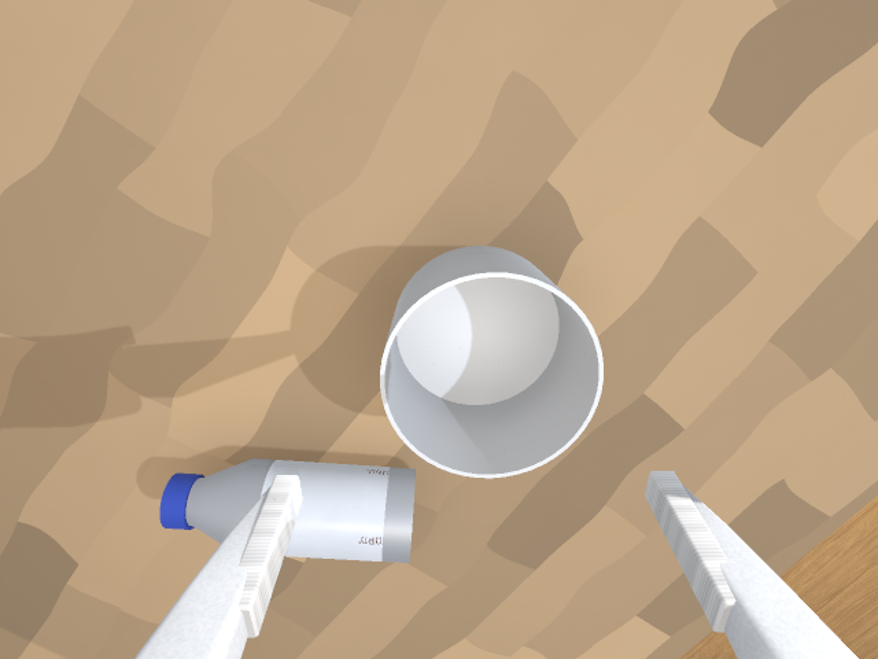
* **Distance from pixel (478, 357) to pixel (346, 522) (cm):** 11.3 centimetres
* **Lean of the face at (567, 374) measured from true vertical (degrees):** 1 degree
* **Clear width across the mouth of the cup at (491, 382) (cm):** 9.2 centimetres
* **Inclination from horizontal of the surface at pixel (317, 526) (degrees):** 19 degrees
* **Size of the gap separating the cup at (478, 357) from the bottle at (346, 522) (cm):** 3.8 centimetres
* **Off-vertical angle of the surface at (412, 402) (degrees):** 1 degree
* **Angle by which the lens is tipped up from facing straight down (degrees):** 19 degrees
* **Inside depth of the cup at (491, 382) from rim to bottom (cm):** 6.8 centimetres
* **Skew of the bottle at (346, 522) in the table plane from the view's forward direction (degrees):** 82 degrees
